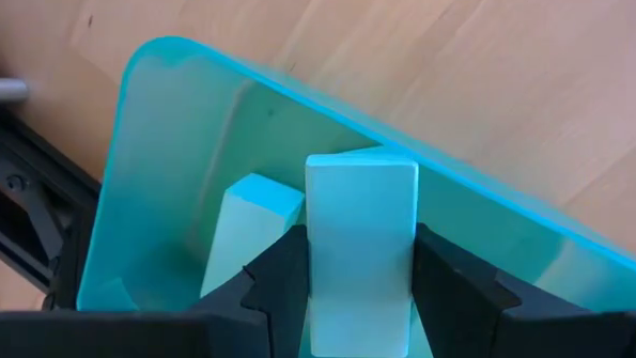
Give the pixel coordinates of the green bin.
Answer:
[169, 146]

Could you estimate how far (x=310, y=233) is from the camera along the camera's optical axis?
0.303 ft

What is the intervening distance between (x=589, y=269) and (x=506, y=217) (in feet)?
0.15

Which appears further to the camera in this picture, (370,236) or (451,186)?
(451,186)

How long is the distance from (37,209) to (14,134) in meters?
0.04

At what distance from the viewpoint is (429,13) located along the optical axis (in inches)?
5.69

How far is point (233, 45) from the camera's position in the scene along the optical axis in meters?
0.17

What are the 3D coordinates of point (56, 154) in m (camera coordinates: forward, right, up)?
(0.200, -0.152, 0.014)

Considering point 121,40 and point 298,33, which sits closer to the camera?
point 298,33

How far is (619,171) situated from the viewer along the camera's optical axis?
145 mm

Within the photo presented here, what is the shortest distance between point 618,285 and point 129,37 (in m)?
0.27

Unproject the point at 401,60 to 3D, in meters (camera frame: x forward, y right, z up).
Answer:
(0.152, 0.037, 0.052)

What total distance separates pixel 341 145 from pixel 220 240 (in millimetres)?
71

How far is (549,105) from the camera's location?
0.471ft

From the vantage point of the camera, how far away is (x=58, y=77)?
0.20 meters

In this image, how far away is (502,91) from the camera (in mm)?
146

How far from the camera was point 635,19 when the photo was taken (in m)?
0.13

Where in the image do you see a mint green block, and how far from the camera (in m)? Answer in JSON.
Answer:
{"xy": [362, 200], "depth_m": 0.089}
